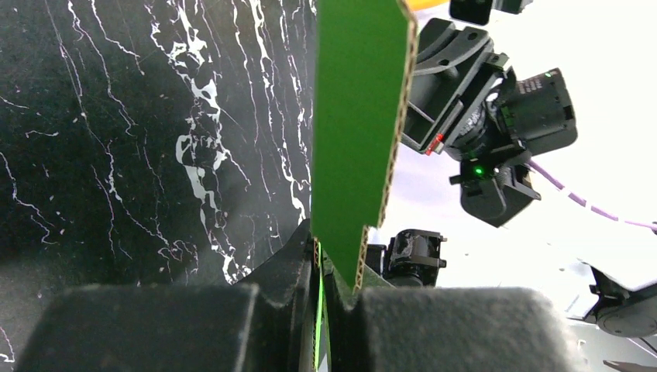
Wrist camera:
Operator: Along the camera's viewing axis, how much farther is pixel (570, 66) than pixel (18, 63), in millimetres? Use a full sentence.
Robot: The camera's distance to pixel (570, 66) is greater than its distance to pixel (18, 63) by 445 mm.
Operator: Along the camera's viewing axis, how much farther is pixel (280, 112) than pixel (77, 201), in millimetres? Use a full sentence.
Robot: The camera's distance to pixel (280, 112) is greater than its distance to pixel (77, 201) by 196 mm.
Operator: Along the camera's viewing axis, how much farther is pixel (206, 202) than pixel (36, 146), in millimetres? Use a full sentence.
Robot: The camera's distance to pixel (206, 202) is greater than its distance to pixel (36, 146) by 103 mm.
Operator: What is the direct line distance between pixel (18, 63) and pixel (570, 66), in millimetres? Use a full sentence.
Robot: Pixel (18, 63) and pixel (570, 66) are 745 mm apart.
